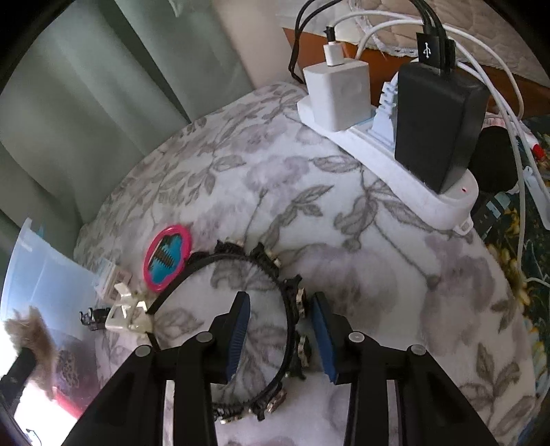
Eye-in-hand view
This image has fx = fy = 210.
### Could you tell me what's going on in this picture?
A dark, curved band with bumpy decorations lies on a pale cloth printed with grey leaves and flowers, and the dark fingers of a gripper reach in from the bottom. A white power strip with chargers and cables plugged in sits at the upper right. On the left are a round item with a pinkish-red rim, a few small pieces and part of a translucent container.

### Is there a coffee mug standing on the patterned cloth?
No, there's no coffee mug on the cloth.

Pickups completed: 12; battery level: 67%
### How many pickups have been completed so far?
12 pickups

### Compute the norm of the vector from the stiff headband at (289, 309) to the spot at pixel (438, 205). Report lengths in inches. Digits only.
4.3

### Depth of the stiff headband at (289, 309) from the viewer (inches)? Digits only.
4.7

